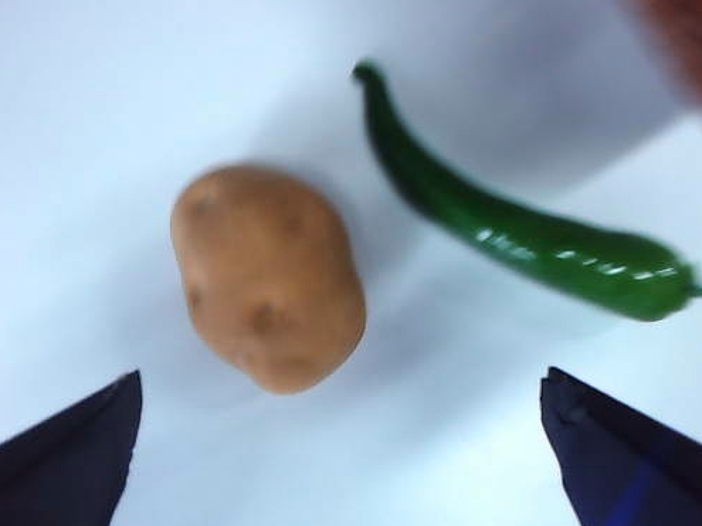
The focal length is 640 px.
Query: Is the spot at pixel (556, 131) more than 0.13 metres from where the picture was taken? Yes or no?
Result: Yes
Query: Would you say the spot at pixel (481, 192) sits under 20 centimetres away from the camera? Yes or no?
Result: No
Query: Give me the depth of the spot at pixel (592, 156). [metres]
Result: Looks like 0.266 metres.
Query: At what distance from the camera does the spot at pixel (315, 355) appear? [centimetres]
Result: It's about 20.9 centimetres away.
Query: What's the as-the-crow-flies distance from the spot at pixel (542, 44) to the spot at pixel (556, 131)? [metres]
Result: The distance is about 0.037 metres.
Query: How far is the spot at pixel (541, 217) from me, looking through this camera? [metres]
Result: It's roughly 0.232 metres from the lens.
